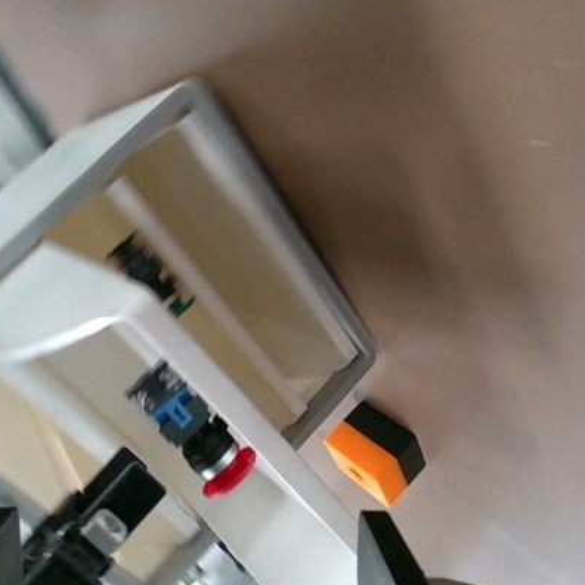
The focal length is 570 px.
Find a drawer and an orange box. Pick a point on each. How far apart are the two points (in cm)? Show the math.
Drawer: pixel (266, 451), depth: about 26.1 cm
Orange box: pixel (374, 451), depth: about 60.1 cm
Gap across the image: about 15.7 cm
Depth gap = 60.1 - 26.1 = 34.0 cm
Total distance = sqrt(gap across the image^2 + depth gap^2) = sqrt(15.7^2 + 34.0^2) = 37.4 cm
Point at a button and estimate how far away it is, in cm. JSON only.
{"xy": [204, 439], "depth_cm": 32.2}
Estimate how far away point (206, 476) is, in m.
0.324
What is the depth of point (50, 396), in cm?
37.6
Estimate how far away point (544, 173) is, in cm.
23.0
